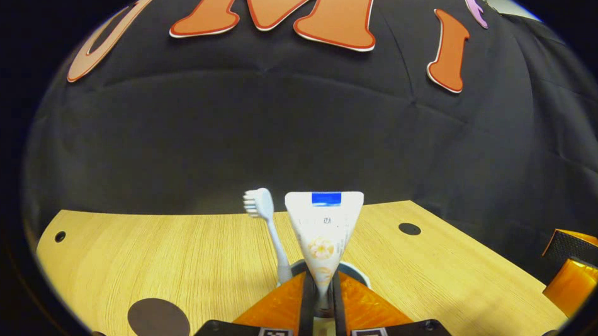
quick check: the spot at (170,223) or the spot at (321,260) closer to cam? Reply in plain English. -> The spot at (321,260), it seems.
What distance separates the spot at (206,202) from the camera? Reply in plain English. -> I'd estimate 42.5 centimetres.
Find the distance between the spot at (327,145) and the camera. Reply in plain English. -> I'd estimate 41.7 centimetres.
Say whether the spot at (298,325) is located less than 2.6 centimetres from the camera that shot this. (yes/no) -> No.
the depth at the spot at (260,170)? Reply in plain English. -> About 41.4 centimetres.
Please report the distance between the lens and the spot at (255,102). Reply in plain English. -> Close to 34.5 centimetres.
